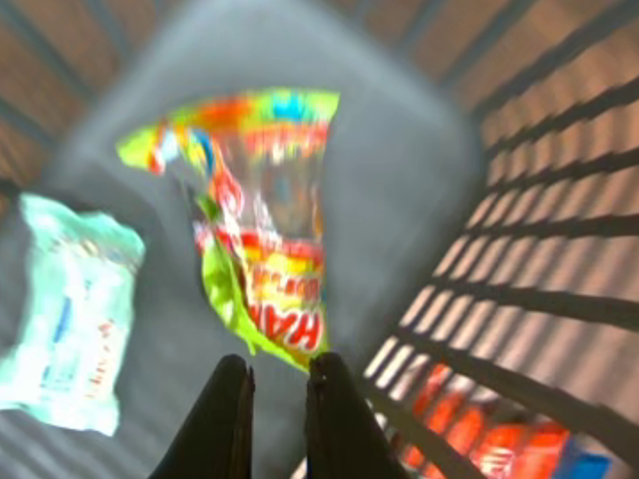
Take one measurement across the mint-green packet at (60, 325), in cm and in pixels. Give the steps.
Physical span ≈ 11.2 cm
Edges: (41, 421), (83, 214)
Span in the image = √((83 - 41)² + (421 - 214)²) = 211 px
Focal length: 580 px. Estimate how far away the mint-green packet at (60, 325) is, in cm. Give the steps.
Distance = focal length · physical span / span in the image = 580 · 11.2 / 211 = 30.8 cm
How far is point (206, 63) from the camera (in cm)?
38.8
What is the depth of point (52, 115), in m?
0.324
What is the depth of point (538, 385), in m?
0.191
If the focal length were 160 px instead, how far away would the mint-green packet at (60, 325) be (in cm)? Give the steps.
Distance = focal length · physical span / span in the image = 160 · 11.2 / 211 = 8.5 cm
